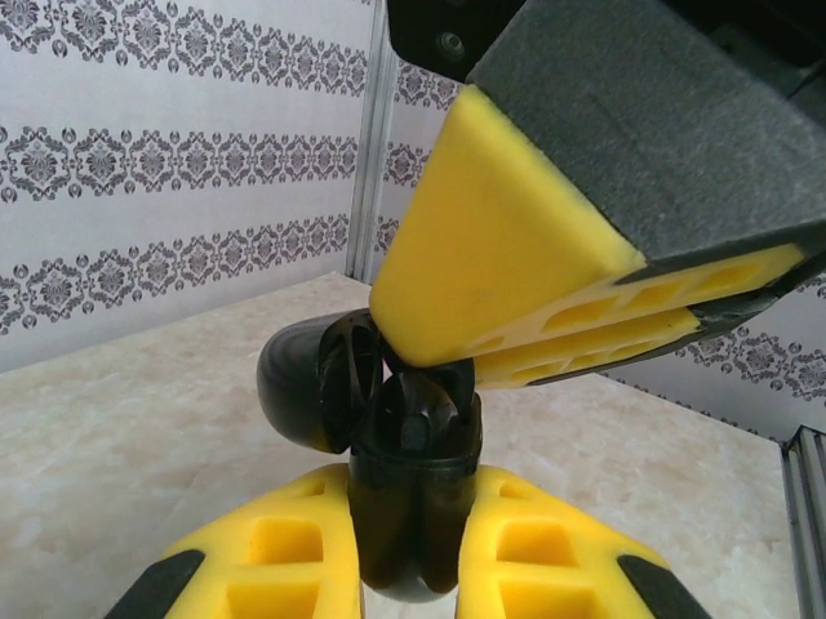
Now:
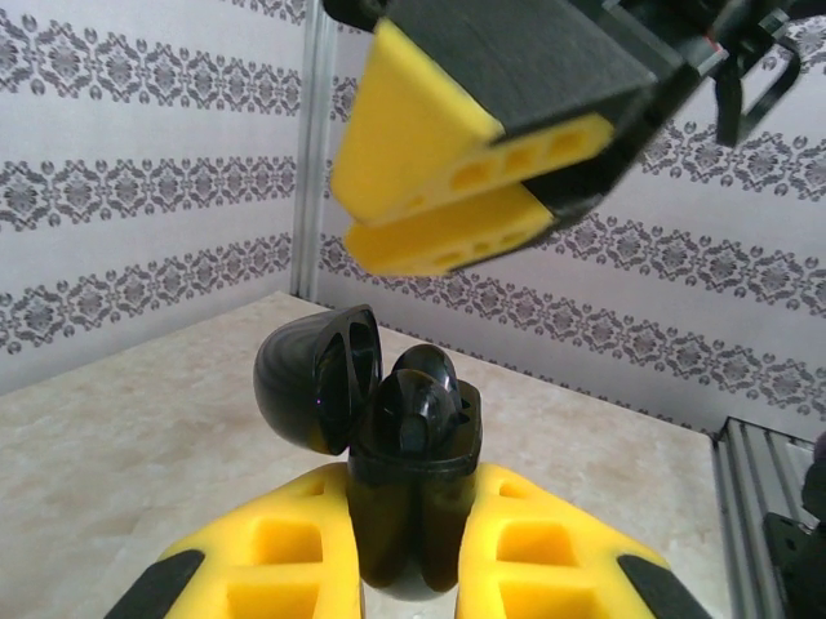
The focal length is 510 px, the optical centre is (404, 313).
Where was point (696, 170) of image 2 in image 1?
hidden
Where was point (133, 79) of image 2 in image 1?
[208, 53]
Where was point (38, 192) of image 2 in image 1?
[116, 160]
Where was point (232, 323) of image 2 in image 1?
[289, 298]
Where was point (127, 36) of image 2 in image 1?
[205, 11]
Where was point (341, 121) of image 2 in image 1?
[405, 103]
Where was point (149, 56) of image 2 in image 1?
[224, 31]
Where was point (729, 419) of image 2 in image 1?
[802, 428]
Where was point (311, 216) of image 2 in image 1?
[370, 197]
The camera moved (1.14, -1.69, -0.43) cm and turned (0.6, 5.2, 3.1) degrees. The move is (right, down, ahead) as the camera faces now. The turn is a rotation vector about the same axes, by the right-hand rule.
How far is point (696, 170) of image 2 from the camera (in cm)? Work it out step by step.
Same point in image 1: hidden, so can't triangulate
Depth by eye: about 64.2 cm
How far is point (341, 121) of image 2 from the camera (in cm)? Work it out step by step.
Same point in image 1: (405, 103)
Lens distortion: small
With the camera's turn undone = (405, 103) rotated by (-0.6, -5.2, -3.1) degrees = (347, 110)
Disparity in y = 110 - 121 = -11 px
Pixels from centre = 110 - 313 = -203 px
Depth = (focal length * move down - pixels from centre * move ahead) / disparity = (510 * (-1.69) - (-203) * (-0.43)) / (-11) = (-861.9 - 87.29) / (-11) = -949.19 / (-11) = 86.3 cm
